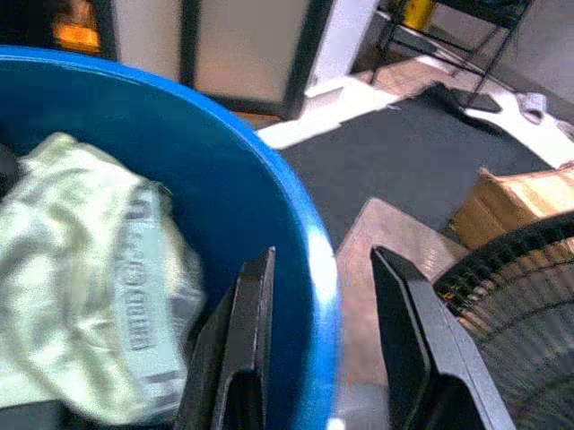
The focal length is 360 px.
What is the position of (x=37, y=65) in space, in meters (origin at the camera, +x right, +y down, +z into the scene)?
(-0.157, -0.093, 0.229)

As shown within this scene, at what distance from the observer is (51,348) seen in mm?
181

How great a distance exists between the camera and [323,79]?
1.076 metres

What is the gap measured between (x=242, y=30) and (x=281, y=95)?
211mm

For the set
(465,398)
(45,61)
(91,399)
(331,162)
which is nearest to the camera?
(465,398)

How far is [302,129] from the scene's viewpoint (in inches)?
43.03

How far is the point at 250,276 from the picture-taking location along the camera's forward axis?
0.293 feet

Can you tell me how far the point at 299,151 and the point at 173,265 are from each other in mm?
823

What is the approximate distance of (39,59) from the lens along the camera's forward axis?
0.228 meters

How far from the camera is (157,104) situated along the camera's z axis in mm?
244

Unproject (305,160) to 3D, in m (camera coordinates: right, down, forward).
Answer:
(0.048, -0.144, 1.007)

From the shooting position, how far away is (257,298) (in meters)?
0.082

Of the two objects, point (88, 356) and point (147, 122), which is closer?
point (88, 356)

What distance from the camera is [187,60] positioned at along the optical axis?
0.921m

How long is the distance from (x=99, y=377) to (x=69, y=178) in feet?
0.400

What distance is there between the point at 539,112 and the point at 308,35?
1115 mm

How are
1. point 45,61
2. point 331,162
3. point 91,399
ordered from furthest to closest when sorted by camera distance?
point 331,162
point 45,61
point 91,399

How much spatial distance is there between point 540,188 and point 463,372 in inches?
37.67

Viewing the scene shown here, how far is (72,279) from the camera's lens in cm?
20.0

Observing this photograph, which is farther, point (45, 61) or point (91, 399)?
point (45, 61)

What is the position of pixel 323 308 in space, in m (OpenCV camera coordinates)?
(0.016, 0.043, 0.164)

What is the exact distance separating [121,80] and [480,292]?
11.02 inches

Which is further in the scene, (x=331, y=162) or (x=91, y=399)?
(x=331, y=162)
